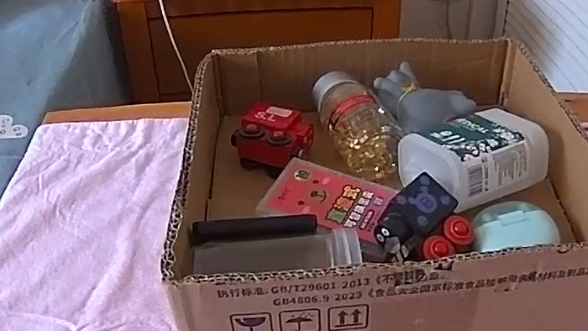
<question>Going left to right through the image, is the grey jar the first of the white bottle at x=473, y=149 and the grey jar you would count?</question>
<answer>yes</answer>
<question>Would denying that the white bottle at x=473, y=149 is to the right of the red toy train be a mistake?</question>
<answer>yes</answer>
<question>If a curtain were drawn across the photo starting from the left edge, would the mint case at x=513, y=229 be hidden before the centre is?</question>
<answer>no</answer>
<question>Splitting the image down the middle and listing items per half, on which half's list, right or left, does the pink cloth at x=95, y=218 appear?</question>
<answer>left</answer>
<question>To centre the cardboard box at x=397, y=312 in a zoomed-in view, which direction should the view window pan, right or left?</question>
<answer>right</answer>
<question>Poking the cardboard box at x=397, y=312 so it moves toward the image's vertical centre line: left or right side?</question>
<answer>right</answer>
